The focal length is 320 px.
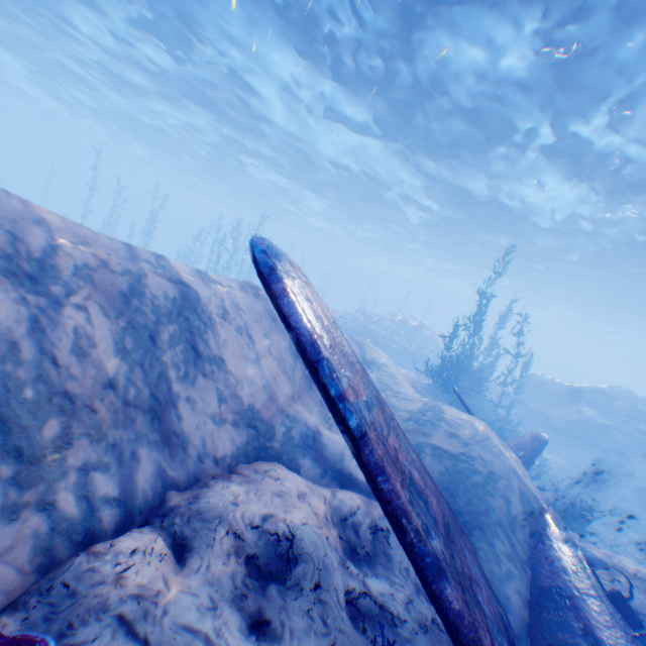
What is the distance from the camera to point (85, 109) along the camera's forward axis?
33062mm

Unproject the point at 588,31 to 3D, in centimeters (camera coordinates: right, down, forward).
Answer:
(715, -783, 869)

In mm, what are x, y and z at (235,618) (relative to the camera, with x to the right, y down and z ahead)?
(-685, 2316, 2533)

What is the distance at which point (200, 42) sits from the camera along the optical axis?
15367 mm

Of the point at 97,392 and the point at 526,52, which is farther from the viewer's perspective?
the point at 526,52

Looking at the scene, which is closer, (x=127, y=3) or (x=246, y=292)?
(x=246, y=292)

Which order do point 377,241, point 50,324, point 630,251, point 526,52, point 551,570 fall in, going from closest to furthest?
point 50,324 < point 551,570 < point 526,52 < point 630,251 < point 377,241

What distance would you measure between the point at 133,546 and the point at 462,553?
3714 millimetres

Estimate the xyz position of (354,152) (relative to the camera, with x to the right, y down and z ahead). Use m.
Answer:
(2.02, -10.81, 20.53)

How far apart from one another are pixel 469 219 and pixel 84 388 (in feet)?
85.9

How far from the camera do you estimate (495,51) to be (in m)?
10.3

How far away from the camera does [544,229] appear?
2122 centimetres

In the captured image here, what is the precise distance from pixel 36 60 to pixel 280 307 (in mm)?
36859

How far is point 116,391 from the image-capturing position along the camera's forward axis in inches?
142

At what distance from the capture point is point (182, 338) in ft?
15.1

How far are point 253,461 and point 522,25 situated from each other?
1318 centimetres

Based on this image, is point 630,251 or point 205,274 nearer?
point 205,274

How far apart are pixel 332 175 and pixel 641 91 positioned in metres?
18.8

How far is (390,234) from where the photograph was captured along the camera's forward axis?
36969mm

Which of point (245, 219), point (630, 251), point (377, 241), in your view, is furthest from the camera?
point (245, 219)

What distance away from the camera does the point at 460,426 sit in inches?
279

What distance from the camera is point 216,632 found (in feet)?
7.77

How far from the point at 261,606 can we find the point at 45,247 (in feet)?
14.1
